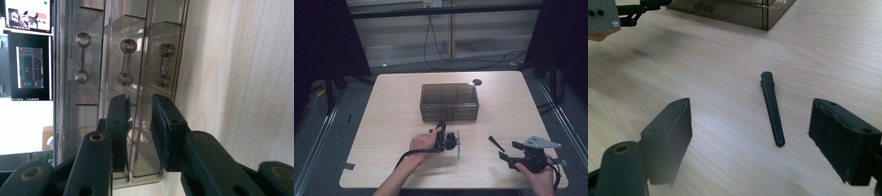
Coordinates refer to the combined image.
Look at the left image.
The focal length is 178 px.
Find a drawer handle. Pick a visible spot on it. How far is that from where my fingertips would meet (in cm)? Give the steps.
Where the fingertips would meet: pixel (137, 109), depth ≈ 11.4 cm
Drawer handle: pixel (127, 62), depth ≈ 14.2 cm
Forward = object depth - fingertip depth = 14.2 - 11.4 = 2.8 cm
Right of the fingertips ≈ -0.6 cm
Down from the fingertips ≈ -3.6 cm
Distance = sqrt(forward^2 + right^2 + down^2) = sqrt(2.8^2 + (-0.6)^2 + (-3.6)^2) = 4.6 cm
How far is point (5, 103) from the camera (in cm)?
314.3
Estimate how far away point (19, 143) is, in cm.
335.6
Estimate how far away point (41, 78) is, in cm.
171.5
